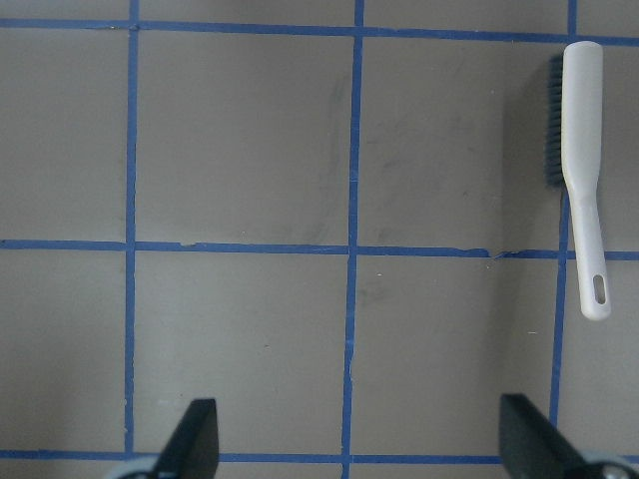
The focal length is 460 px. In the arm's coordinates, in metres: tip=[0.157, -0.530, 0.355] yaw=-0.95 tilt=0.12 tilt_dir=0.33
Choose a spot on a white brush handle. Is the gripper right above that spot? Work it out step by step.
White brush handle: at (582, 84)
Going straight down, the gripper lands at: (324, 297)
Error right in the picture ≈ 0.255 m
Error up in the picture ≈ 0.212 m
Picture right, in the arm's axes = (cos(yaw), sin(yaw)) = (cos(-0.95), sin(-0.95)) = (0.582, -0.813)
Picture up, in the arm's axes = (-sin(yaw), cos(yaw)) = (0.813, 0.582)
Move = error right × picture right + error up × picture up = 0.255 × (0.582, -0.813) + 0.212 × (0.813, 0.582) = (0.321, -0.084) m
New position = tip + move = (0.157, -0.530) + (0.321, -0.084) = (0.478, -0.614) m
Length of the move = √(0.321² + (-0.084)²) = 0.332 m
Lined up (within 0.02 m)? 0.332 ≥ 0.02, so no
